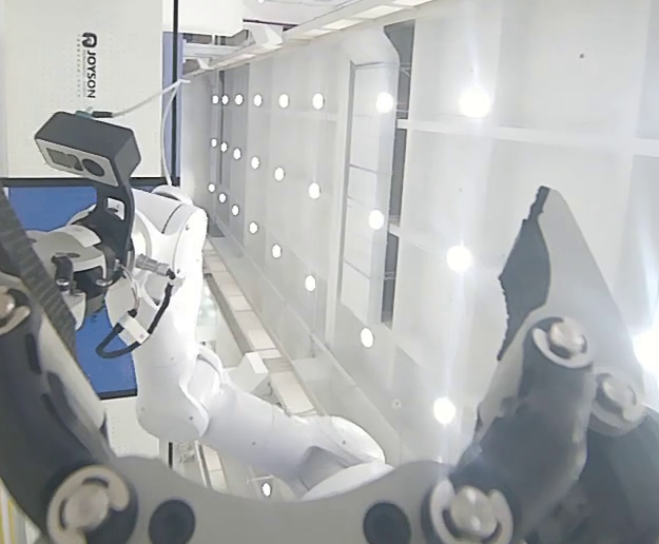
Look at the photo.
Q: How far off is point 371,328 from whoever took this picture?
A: Roughly 655.1 centimetres.
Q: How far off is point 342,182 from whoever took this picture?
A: Roughly 658.4 centimetres.
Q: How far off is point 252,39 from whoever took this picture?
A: Roughly 625.2 centimetres.
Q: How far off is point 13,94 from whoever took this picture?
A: Roughly 268.0 centimetres.
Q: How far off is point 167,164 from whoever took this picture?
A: Roughly 327.5 centimetres.
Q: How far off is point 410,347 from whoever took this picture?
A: Roughly 609.3 centimetres.
